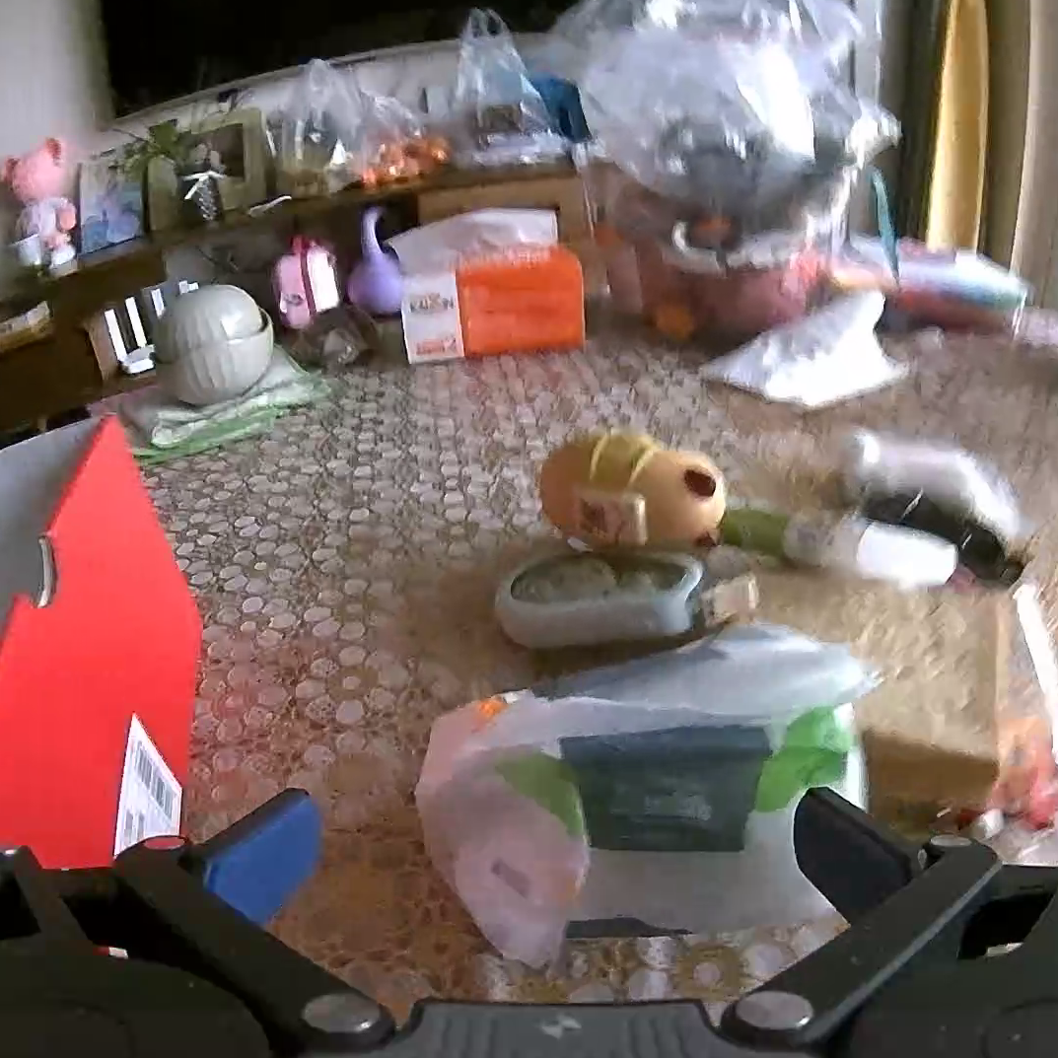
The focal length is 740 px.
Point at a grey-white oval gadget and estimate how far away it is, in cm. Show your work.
Location: (563, 599)
Edge pixels: (495, 605), (698, 587)
Size in the image = √((698 − 495)² + (605 − 587)²) = 204 px
Real size ≈ 7.6 cm
Distance from the camera = focal length × real size ÷ size in the image = 740 × 7.6 ÷ 204 = 27.6 cm
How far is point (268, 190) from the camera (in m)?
1.506
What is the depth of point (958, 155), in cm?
122.4
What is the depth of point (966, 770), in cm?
19.0
